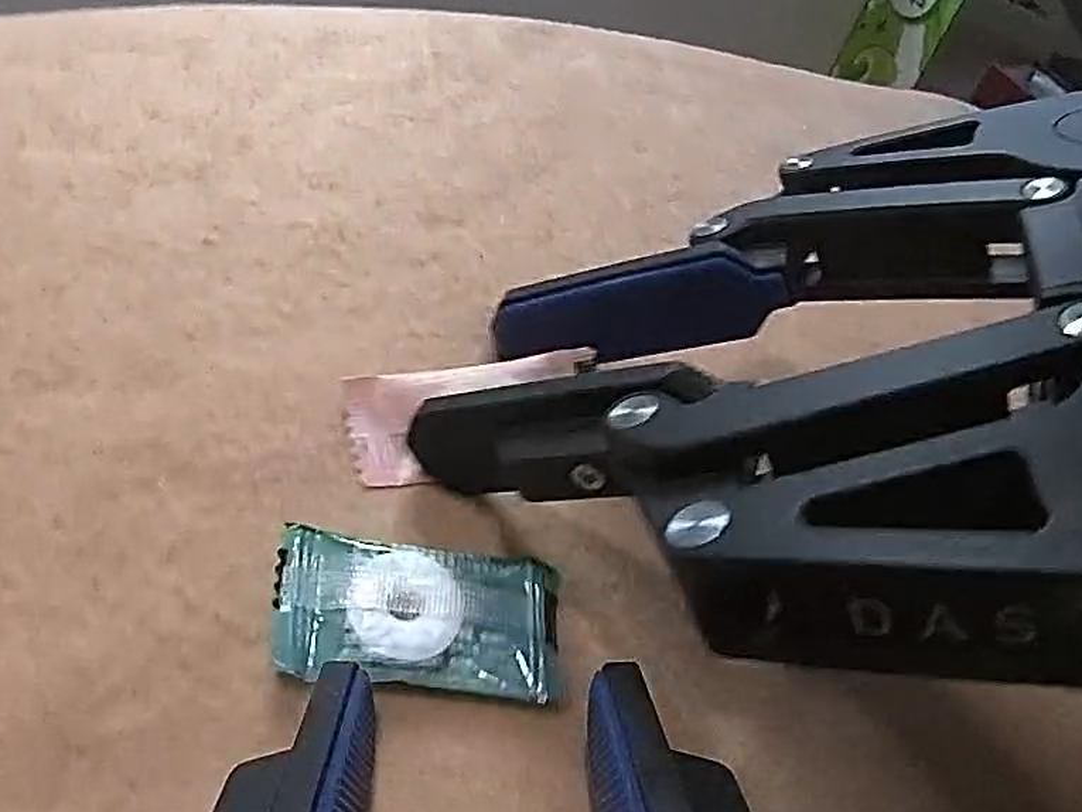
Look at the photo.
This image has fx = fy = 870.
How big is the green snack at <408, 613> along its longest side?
4.5 cm

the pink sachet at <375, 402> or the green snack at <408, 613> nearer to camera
the green snack

